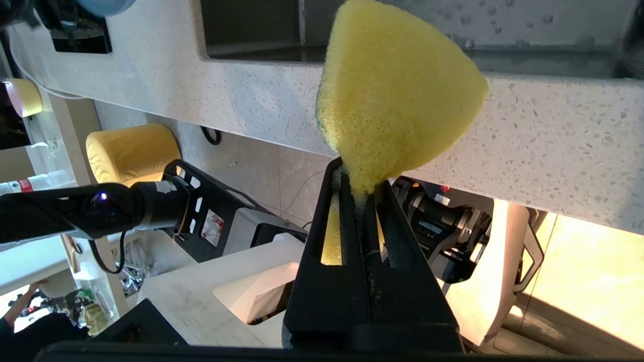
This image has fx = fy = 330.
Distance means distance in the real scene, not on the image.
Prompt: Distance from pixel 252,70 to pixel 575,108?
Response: 33.3 cm

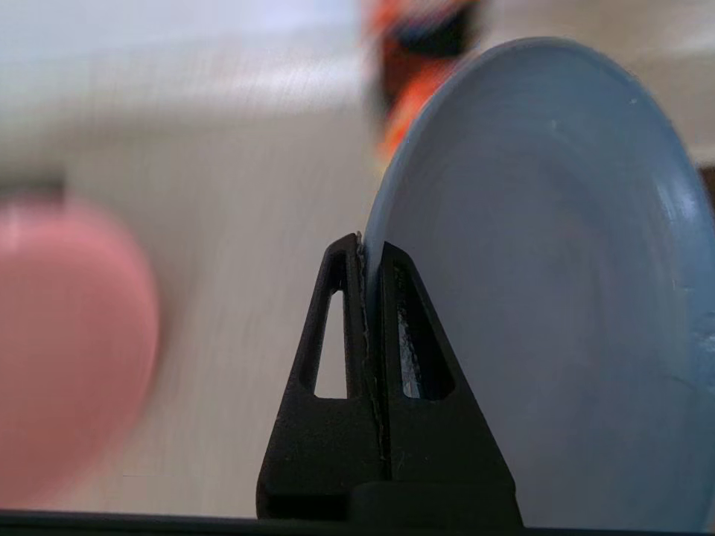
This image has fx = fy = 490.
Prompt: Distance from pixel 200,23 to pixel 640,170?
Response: 30.2 cm

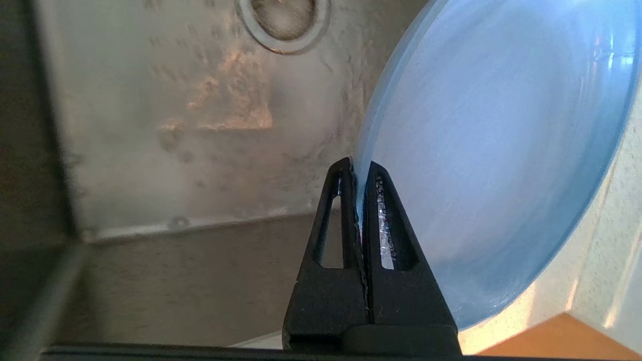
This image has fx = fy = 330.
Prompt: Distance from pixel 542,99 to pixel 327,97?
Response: 26.8 cm

